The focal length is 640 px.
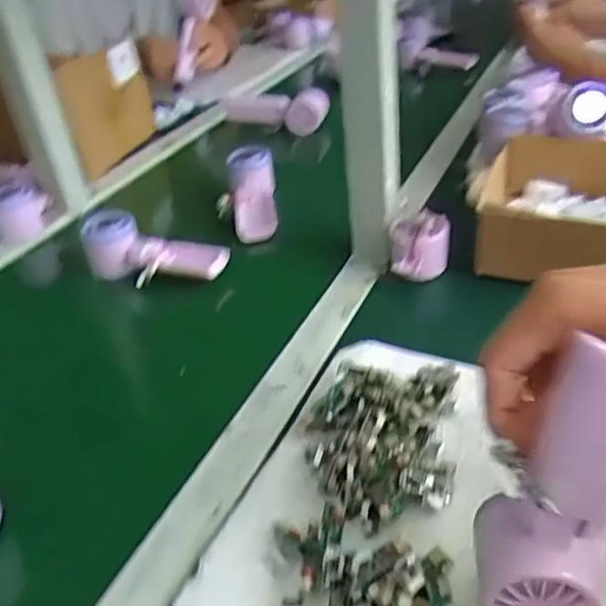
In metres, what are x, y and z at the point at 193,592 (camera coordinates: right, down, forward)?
(-0.063, 0.167, 0.366)

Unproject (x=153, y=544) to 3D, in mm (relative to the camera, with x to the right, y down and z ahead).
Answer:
(-94, 153, 402)

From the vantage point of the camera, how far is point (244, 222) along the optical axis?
0.749 m

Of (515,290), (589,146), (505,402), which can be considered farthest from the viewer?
(589,146)

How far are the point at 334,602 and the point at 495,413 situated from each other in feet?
0.460

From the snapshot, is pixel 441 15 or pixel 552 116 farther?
pixel 441 15

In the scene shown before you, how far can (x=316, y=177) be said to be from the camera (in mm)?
967

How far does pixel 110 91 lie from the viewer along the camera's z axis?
36.63 inches

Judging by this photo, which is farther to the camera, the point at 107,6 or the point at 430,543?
the point at 107,6

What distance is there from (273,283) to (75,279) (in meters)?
0.273

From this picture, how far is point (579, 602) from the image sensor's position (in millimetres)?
296

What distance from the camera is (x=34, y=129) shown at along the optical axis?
2.528 ft

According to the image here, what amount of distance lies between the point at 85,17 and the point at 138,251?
0.838 m

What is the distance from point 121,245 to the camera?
2.244 feet

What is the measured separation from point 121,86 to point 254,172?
0.964 ft

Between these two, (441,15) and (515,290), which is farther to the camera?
(441,15)

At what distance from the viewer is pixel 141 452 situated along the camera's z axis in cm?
83.9

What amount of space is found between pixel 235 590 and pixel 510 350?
208mm

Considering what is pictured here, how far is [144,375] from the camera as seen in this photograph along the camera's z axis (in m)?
0.842

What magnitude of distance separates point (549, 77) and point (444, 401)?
0.546 m

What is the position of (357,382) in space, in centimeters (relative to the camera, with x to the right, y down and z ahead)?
(4.2, 6.1, 48.8)

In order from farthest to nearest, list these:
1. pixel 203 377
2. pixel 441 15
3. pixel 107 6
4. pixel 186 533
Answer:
pixel 441 15, pixel 107 6, pixel 203 377, pixel 186 533

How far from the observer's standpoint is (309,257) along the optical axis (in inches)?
29.11
